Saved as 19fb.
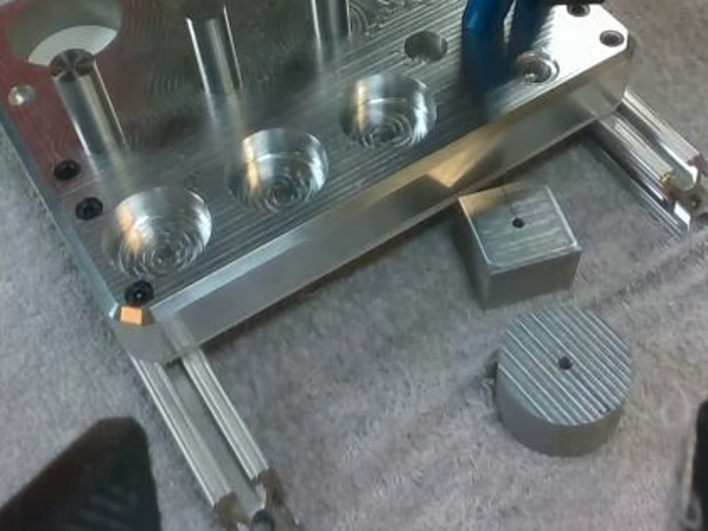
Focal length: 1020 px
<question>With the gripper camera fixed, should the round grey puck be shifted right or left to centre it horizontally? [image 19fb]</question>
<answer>left</answer>
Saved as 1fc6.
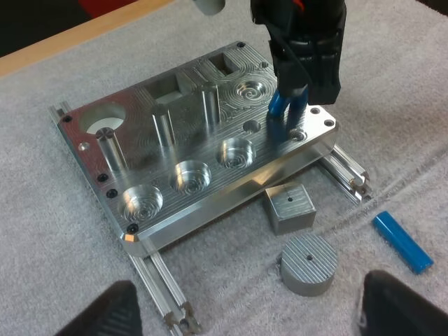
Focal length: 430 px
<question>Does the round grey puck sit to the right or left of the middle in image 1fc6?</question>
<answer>right</answer>
